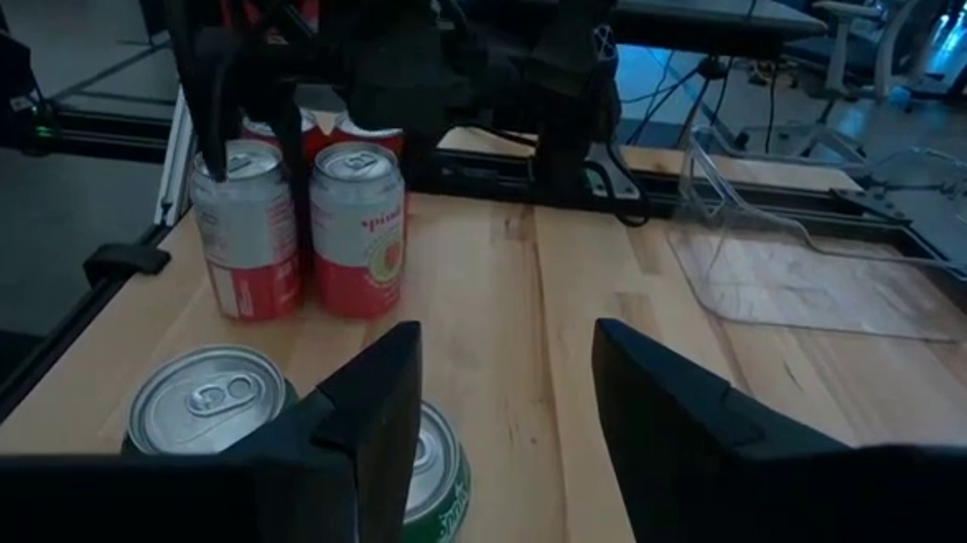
Question: Would you say the green can @ column 442, row 482 is left or right of the gripper? Reply in plain English.
Answer: Going by the photo, left.

Question: tcp to the green can @ column 442, row 482 along the approach axis, how far
No need to be exact. Reply in plain English.
Answer: Approximately 5 cm.

